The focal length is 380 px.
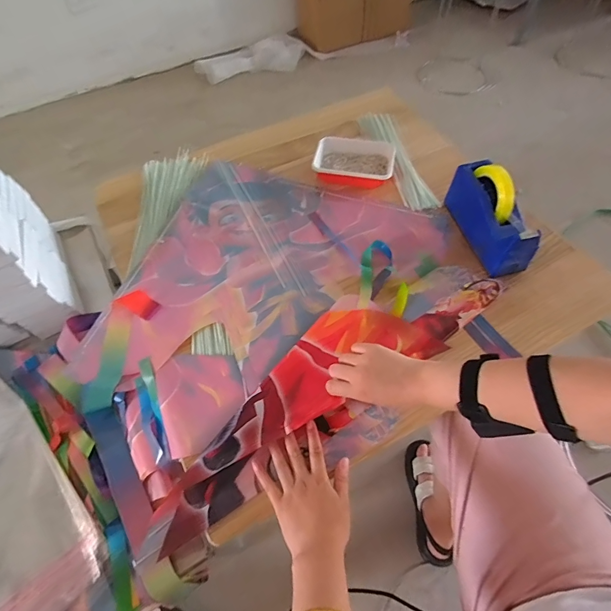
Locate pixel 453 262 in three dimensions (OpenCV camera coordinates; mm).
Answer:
(282, -82, 714)

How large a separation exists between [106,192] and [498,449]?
883 millimetres

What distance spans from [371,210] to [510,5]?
6.729 feet

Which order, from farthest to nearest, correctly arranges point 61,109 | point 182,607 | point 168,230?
point 61,109, point 182,607, point 168,230

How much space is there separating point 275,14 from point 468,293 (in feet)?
7.492

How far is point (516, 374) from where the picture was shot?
0.391 meters

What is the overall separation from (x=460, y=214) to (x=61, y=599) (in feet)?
2.814

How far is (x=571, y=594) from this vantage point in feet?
1.215

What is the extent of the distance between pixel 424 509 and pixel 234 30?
250.6 centimetres

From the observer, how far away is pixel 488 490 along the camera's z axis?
491mm

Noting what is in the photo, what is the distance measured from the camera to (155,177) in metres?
0.824

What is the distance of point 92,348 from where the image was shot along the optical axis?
2.032 ft

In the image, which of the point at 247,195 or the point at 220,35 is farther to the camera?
the point at 220,35

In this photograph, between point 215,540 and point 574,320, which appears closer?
point 215,540

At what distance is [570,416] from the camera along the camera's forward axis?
34.9 centimetres

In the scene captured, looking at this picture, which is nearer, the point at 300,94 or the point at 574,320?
the point at 574,320

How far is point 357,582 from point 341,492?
1.900ft

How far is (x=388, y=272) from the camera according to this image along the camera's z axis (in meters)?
0.663

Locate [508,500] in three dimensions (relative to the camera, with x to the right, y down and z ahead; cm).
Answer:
(25.7, 24.7, 47.3)

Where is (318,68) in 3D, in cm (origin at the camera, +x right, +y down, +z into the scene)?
(7.1, -130.1, 207.9)

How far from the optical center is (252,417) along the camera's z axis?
540 mm

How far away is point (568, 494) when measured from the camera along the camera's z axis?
461mm

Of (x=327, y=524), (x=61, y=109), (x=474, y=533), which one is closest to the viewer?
(x=327, y=524)
